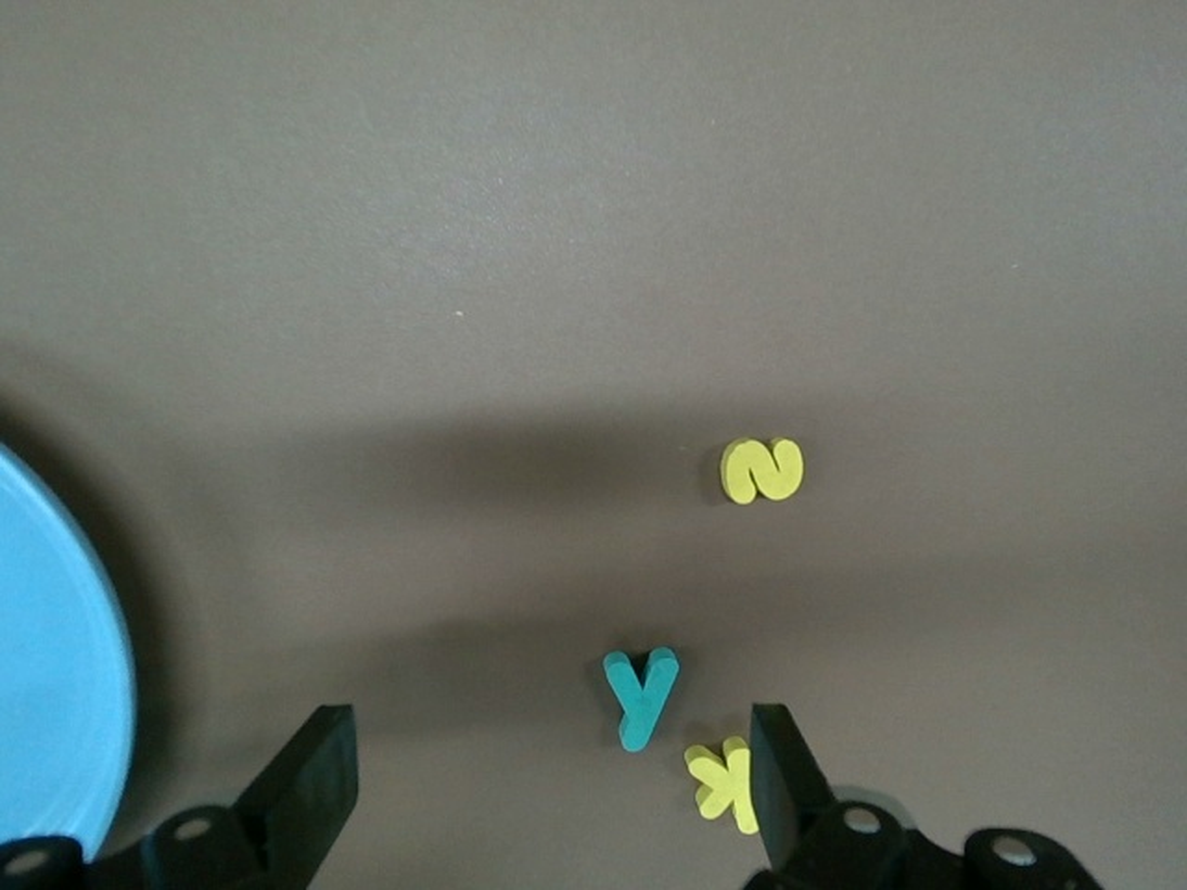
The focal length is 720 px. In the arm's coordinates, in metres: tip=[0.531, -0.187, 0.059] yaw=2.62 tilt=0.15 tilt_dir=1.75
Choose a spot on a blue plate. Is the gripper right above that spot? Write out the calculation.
Blue plate: pixel (67, 686)
Where the gripper would land: (546, 605)
Gap right in the image ~ -0.140 m
Gap up in the image ~ -0.011 m
Image right, in the arm's axes = (cos(yaw), sin(yaw)) = (cos(2.62), sin(2.62)) = (-0.867, 0.498)
Image up, in the arm's axes = (-sin(yaw), cos(yaw)) = (-0.498, -0.867)
Move = gap right * image right + gap up * image up = -0.140 * (-0.867, 0.498) + (-0.011) * (-0.498, -0.867) = (0.127, -0.060) m
Goal = tip + move = (0.531, -0.187) + (0.127, -0.060) = (0.658, -0.247) m
Distance to move = sqrt(0.127**2 + (-0.060)**2) = 0.140 m
Lined up (within 0.02 m)? 0.140 >= 0.02, so no
